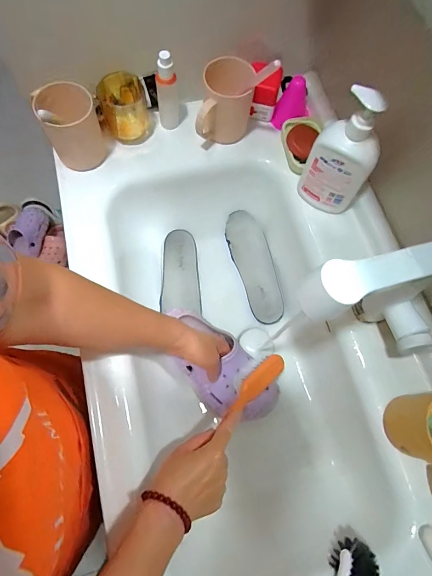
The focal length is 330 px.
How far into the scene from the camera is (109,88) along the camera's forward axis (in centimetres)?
60.5

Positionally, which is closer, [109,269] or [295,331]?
[295,331]

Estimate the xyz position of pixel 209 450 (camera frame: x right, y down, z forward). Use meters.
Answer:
(-0.008, 0.198, 0.395)

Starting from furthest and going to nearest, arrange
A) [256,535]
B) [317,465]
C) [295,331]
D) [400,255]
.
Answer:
1. [295,331]
2. [317,465]
3. [256,535]
4. [400,255]

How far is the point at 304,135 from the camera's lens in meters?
0.604

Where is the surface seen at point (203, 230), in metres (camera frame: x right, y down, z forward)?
(-0.027, -0.118, 0.687)

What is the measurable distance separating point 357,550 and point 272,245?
496 mm

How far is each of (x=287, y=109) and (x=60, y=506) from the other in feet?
2.280

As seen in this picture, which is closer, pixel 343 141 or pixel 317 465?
pixel 343 141

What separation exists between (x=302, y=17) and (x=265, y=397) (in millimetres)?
660

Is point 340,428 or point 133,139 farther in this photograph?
point 133,139

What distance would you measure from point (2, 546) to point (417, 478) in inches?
19.15

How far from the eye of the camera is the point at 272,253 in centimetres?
67.2

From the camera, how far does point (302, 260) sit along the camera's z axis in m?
0.648

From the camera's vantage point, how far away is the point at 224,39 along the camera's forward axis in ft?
1.983

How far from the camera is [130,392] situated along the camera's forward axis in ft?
1.725

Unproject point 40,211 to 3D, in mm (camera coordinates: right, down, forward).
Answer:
(-691, -299, 1288)

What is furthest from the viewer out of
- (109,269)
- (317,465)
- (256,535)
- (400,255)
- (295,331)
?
(109,269)

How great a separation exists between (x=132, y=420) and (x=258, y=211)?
45.4 centimetres

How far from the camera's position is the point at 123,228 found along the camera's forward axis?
2.134ft

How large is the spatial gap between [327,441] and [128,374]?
1.105ft

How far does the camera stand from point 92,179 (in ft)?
1.963

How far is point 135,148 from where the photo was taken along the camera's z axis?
0.625 meters
